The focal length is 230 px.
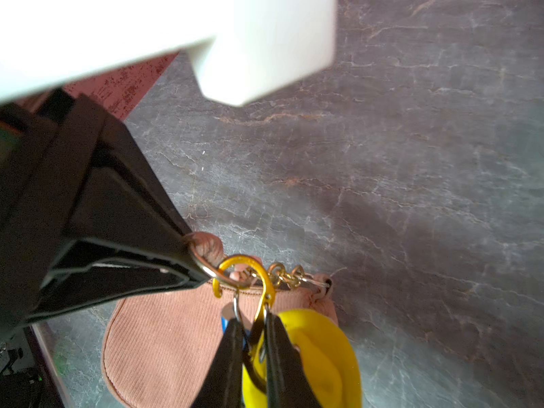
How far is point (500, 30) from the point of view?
312 mm

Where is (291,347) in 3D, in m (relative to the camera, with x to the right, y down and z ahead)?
(0.006, 0.044, 0.078)

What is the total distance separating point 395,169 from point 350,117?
0.298ft

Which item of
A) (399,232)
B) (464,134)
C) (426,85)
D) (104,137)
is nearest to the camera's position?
(104,137)

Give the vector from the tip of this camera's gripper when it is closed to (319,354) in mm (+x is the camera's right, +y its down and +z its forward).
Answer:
(30, 17, 15)

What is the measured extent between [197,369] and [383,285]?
0.656 ft

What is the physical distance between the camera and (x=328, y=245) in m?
0.26

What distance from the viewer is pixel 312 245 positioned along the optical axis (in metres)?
0.27

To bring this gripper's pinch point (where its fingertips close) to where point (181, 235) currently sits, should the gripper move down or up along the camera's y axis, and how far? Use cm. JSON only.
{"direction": "up", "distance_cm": 3.6}

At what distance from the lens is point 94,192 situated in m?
0.06

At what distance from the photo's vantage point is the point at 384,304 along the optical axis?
229mm

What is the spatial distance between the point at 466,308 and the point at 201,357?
0.25 m

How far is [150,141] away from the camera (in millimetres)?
402

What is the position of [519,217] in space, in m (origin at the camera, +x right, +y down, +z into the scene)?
(0.225, 0.012, 0.232)

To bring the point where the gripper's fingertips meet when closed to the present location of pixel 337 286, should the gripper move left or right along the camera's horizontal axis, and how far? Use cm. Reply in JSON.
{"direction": "right", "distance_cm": 7.4}

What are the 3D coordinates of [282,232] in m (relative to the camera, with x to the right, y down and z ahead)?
(0.011, 0.031, 0.279)

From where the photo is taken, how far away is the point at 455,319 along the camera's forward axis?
0.21 meters

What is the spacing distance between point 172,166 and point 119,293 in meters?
0.31

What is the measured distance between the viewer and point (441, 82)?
305mm

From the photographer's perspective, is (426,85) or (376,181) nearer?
(376,181)

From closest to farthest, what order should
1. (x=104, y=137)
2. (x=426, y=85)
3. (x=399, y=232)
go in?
(x=104, y=137) < (x=399, y=232) < (x=426, y=85)

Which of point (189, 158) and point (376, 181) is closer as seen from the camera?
point (376, 181)

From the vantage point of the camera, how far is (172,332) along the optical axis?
24.4 cm

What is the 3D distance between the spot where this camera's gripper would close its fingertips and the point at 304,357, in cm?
3.2

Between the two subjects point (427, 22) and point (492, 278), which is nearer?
point (492, 278)

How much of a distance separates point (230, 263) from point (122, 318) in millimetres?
222

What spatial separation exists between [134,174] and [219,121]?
32.4 cm
